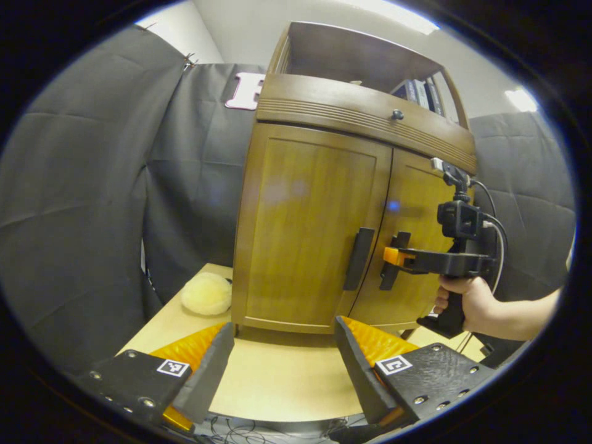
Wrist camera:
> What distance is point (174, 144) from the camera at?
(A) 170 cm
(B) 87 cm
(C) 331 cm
(B) 87 cm
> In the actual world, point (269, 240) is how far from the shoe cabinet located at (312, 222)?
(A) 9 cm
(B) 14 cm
(A) 9 cm
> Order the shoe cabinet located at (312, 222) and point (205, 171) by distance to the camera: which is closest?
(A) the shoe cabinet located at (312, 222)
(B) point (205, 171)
(A) the shoe cabinet located at (312, 222)
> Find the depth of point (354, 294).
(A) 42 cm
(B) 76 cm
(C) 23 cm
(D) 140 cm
(A) 42 cm
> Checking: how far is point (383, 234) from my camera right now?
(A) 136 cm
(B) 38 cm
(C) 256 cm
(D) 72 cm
(B) 38 cm
